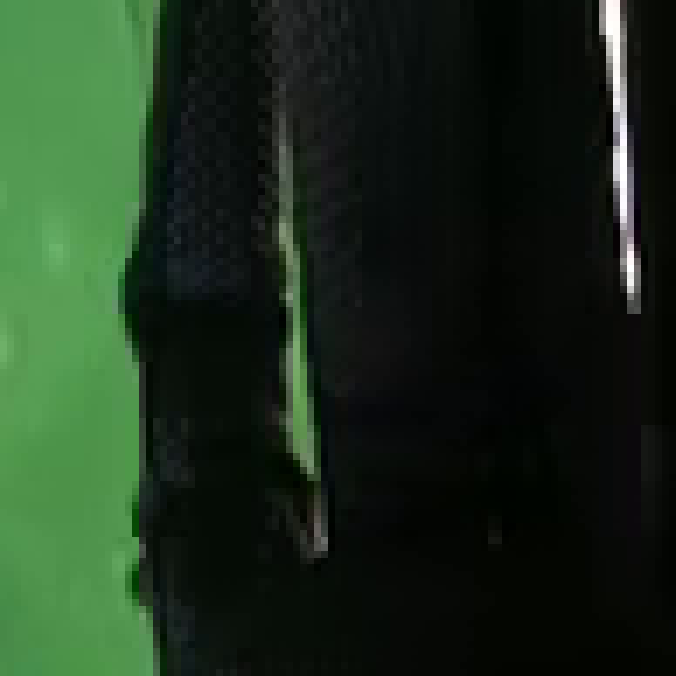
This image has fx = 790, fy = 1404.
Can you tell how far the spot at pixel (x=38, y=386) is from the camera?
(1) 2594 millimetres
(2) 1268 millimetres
2
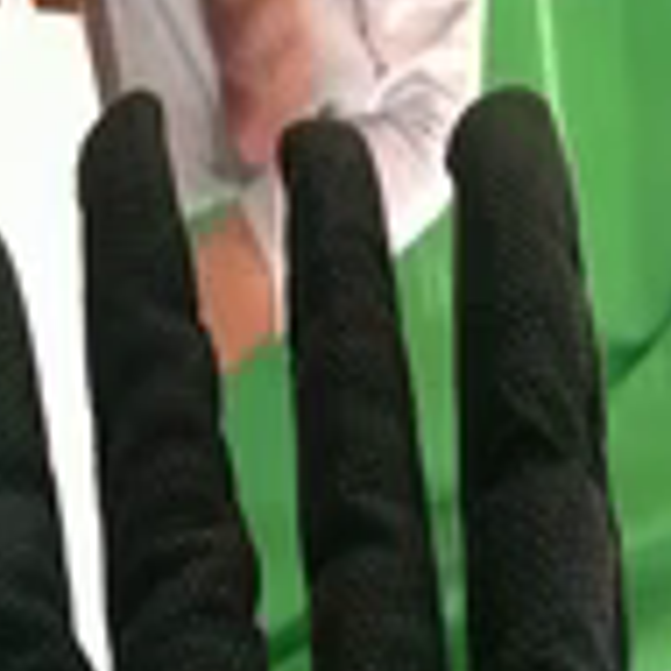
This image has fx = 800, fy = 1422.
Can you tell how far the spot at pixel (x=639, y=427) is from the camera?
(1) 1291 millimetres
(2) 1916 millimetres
1
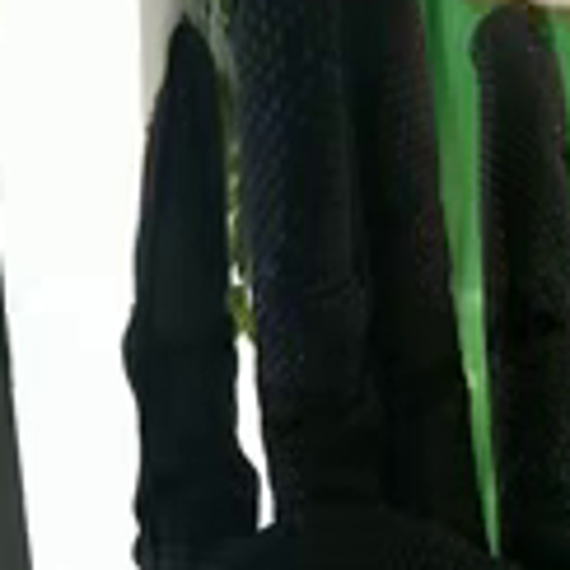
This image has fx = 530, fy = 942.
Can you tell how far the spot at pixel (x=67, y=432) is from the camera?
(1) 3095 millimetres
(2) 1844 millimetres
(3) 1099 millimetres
1
